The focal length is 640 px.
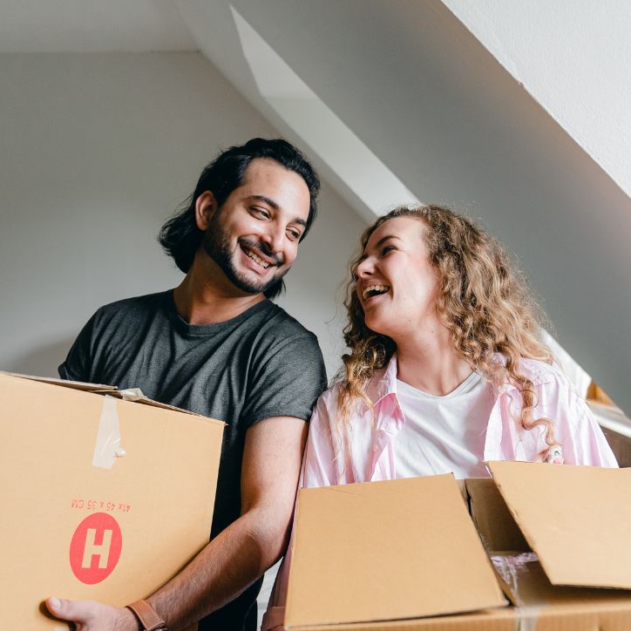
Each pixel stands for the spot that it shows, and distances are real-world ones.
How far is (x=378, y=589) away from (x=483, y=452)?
1.74 ft

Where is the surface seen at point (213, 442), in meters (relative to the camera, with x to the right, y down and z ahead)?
(-0.14, 0.18, 0.90)

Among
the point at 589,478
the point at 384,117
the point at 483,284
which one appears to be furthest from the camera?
the point at 384,117

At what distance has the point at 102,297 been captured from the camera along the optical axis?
9.15ft

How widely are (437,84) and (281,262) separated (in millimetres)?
463

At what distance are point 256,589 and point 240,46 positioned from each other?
1768mm

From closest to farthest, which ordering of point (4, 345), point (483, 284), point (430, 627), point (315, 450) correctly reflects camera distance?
point (430, 627) < point (315, 450) < point (483, 284) < point (4, 345)

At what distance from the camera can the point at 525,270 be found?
5.61 feet

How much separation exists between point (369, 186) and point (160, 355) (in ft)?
5.10

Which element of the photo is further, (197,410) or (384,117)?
(384,117)

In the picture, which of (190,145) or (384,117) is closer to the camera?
(384,117)

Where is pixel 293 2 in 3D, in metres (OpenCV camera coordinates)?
(-0.05, -0.71, 1.52)

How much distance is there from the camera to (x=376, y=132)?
1887 millimetres

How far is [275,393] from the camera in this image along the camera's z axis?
1049mm

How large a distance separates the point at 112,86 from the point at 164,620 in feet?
8.49

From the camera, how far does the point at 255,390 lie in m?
1.06

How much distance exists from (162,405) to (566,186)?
761 mm

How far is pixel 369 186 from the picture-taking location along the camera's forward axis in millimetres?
2534

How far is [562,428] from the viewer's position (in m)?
0.98

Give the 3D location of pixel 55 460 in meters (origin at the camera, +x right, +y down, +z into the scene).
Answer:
(-0.29, 0.16, 0.72)

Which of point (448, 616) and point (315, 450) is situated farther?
point (315, 450)

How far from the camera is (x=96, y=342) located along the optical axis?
1.24 metres

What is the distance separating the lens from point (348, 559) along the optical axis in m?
0.55
